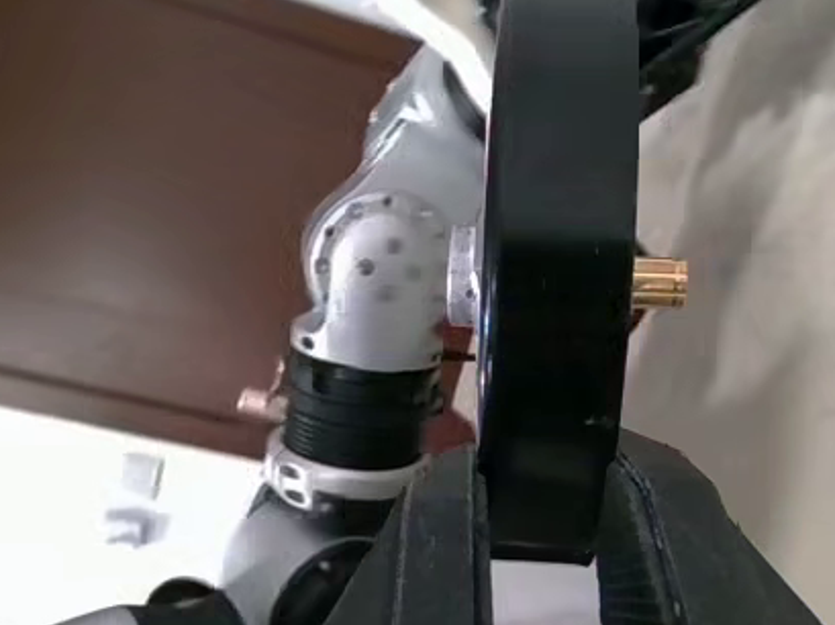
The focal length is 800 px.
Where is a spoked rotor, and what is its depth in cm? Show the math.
Pixel: (560, 207)
Opposite edges: (482, 259), (631, 265)
Apparent size = sqrt((631 - 482)^2 + (265 - 259)^2) = 149 px
Actual size: about 1.6 cm
Depth = focal length * actual size / apparent size = 800 * 1.6 / 149 = 8.6 cm
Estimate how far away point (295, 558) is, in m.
0.303
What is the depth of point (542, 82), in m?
0.087
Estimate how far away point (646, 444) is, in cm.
9.4
